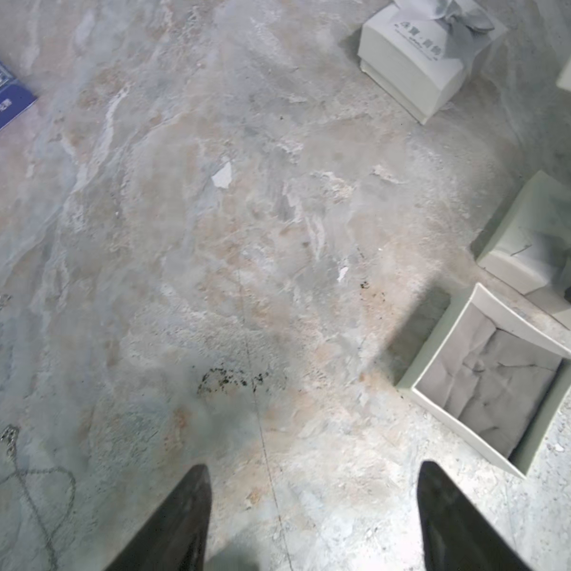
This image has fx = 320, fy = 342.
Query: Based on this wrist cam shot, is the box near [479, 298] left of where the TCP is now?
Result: no
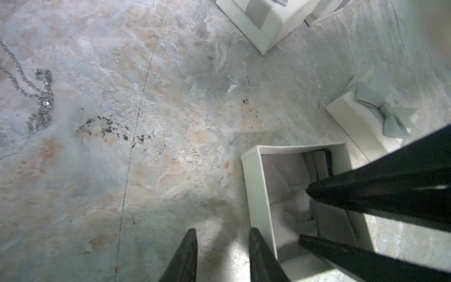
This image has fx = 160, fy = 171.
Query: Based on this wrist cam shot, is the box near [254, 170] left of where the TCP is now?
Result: no
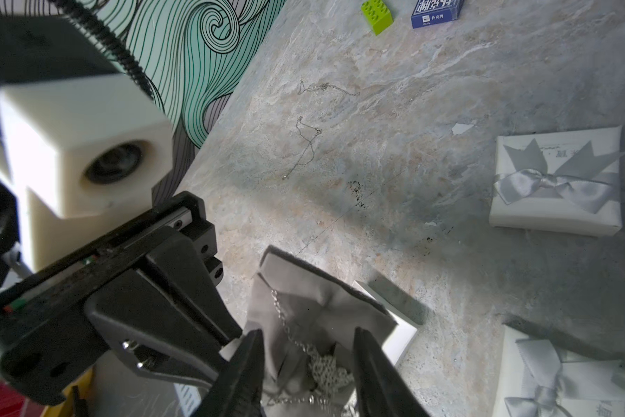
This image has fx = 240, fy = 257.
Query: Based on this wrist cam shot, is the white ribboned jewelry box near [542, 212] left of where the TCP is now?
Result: no
